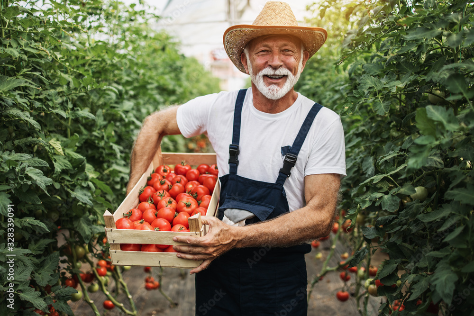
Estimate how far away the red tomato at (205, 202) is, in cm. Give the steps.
Edge pixels: (207, 194), (203, 207)
Actual size ≈ 8.1 cm
Apparent size = √((207 − 203)² + (207 − 194)²) = 14 px
Focal length ≈ 330 px
Depth = focal length × actual size / apparent size = 330 × 8.1 / 14 = 190.9 cm
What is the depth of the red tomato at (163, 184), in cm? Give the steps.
Edge pixels: (153, 185), (171, 185)
Actual size ≈ 12.2 cm
Apparent size = 171 − 153 = 18 px
Depth = focal length × actual size / apparent size = 330 × 12.2 / 18 = 223.7 cm
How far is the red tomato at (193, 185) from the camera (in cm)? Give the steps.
Edge pixels: (185, 191), (197, 181)
Actual size ≈ 10.5 cm
Apparent size = √((197 − 185)² + (191 − 181)²) = 16 px
Depth = focal length × actual size / apparent size = 330 × 10.5 / 16 = 216.6 cm
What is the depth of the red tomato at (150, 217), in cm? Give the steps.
Edge pixels: (155, 209), (145, 220)
Actual size ≈ 8.5 cm
Apparent size = √((155 − 145)² + (220 − 209)²) = 15 px
Depth = focal length × actual size / apparent size = 330 × 8.5 / 15 = 187.0 cm
